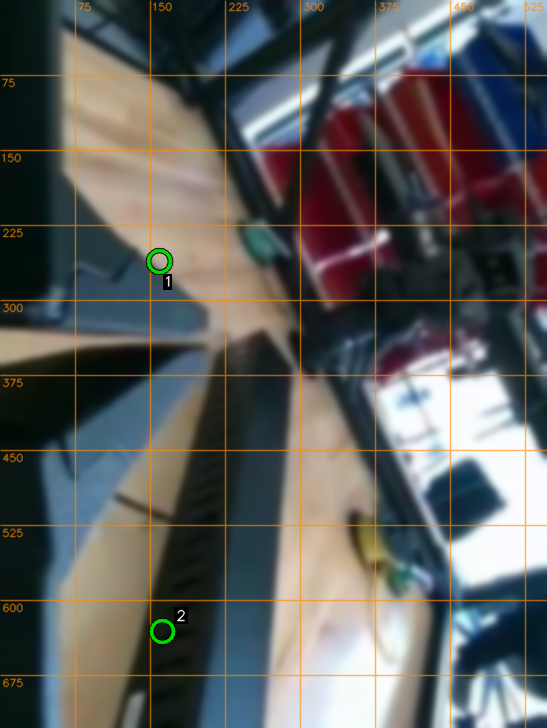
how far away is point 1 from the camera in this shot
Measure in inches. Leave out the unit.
19.7

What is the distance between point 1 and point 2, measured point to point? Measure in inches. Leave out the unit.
11.5

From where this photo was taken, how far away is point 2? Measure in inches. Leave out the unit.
12.6

